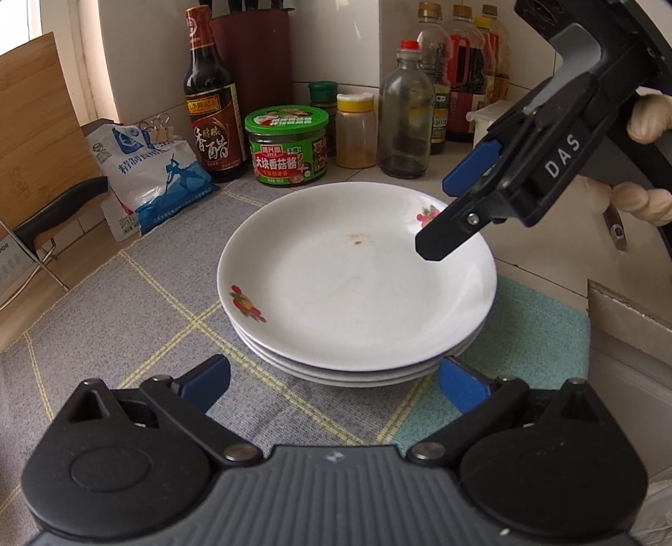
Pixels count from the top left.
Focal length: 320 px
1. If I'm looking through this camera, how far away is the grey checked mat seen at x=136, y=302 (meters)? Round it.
It's about 0.24 meters away.
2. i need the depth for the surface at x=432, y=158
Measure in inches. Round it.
17 inches or so.
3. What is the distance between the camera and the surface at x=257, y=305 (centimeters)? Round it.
19 centimeters or so.
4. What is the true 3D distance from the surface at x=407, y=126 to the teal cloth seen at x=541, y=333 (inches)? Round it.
Straight line: 11 inches.
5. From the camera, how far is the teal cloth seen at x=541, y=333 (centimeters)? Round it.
Roughly 20 centimeters.
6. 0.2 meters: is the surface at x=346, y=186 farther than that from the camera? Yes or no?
yes
